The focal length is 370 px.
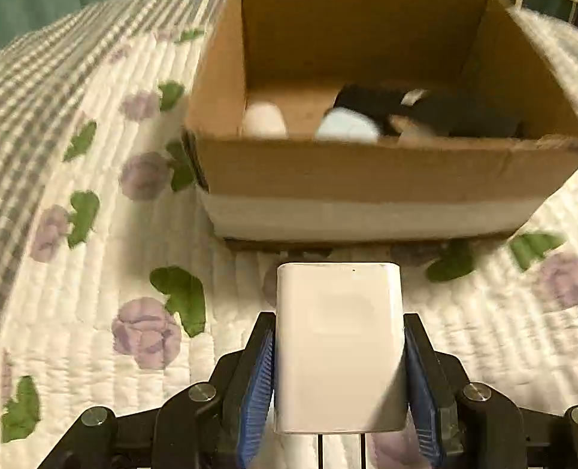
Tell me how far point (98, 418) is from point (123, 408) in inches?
4.70

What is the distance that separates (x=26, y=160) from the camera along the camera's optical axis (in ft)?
0.80

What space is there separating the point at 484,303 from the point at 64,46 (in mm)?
552

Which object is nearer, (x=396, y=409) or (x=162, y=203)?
(x=396, y=409)

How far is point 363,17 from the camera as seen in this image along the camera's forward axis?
0.27 m

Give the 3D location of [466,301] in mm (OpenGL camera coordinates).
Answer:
(112, -43, -212)

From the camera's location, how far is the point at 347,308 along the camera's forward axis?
10.6 cm

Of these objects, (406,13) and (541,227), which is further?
(406,13)

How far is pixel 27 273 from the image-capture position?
0.671ft

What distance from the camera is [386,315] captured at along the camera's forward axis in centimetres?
10.4

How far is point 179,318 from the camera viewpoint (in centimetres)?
20.3

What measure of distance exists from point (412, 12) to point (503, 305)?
24.5 cm

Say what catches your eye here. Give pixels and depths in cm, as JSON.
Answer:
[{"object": "white cylinder", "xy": [263, 120], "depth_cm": 25.5}, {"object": "white floral quilt", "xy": [82, 311], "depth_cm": 19.4}, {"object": "open cardboard box", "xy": [382, 180], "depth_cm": 16.7}, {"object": "white charger plug", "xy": [340, 329], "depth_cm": 10.3}]

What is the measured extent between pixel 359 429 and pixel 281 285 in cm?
4.9

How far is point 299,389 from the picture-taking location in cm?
9.6

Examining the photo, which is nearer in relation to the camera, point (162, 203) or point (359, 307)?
point (359, 307)

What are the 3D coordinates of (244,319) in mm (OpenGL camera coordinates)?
(-26, -48, -208)

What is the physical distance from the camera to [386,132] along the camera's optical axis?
26.4 cm
